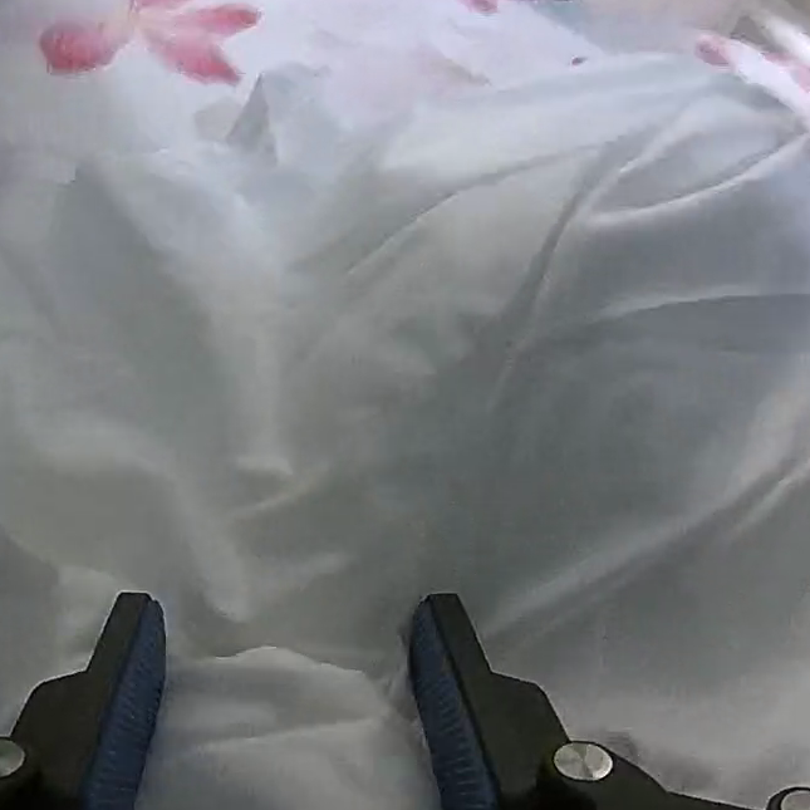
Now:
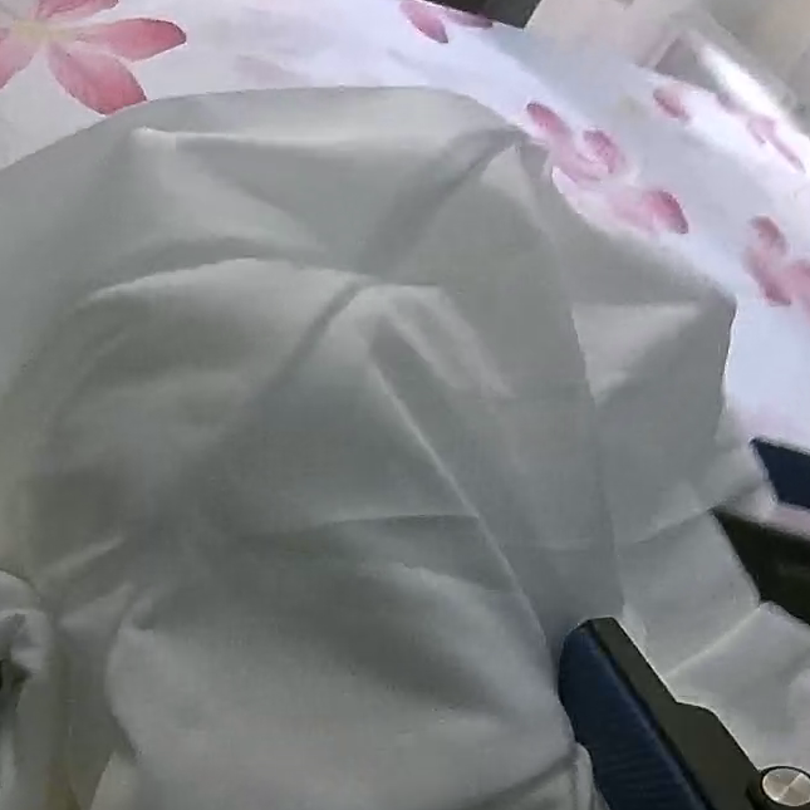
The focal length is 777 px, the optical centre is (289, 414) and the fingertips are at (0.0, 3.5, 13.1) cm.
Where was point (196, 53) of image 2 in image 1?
[273, 30]
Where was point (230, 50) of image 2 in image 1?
[302, 27]
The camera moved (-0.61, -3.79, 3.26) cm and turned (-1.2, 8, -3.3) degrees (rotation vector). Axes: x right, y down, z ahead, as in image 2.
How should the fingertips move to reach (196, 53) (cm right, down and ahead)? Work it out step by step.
Same point in image 1: (273, 30)
Lens distortion: too large to triangulate
Estimated depth ≈ 25.8 cm
Right of the camera ≈ -3.4 cm
Down from the camera ≈ -13.1 cm
Offset = (right, down, depth) - fingertips = (-3.4, -13.1, 25.8) - (0.0, 3.5, 13.1) = (-3.4, -16.6, 12.7) cm
If I closed now, would that point be between the fingertips? no
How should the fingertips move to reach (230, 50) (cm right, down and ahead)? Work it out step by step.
Same point in image 1: (302, 27)
Lens distortion: too large to triangulate
Estimated depth ≈ 26.9 cm
Right of the camera ≈ -2.2 cm
Down from the camera ≈ -13.7 cm
Offset = (right, down, depth) - fingertips = (-2.2, -13.7, 26.9) - (0.0, 3.5, 13.1) = (-2.2, -17.2, 13.8) cm
If I closed now, would that point be between the fingertips? no
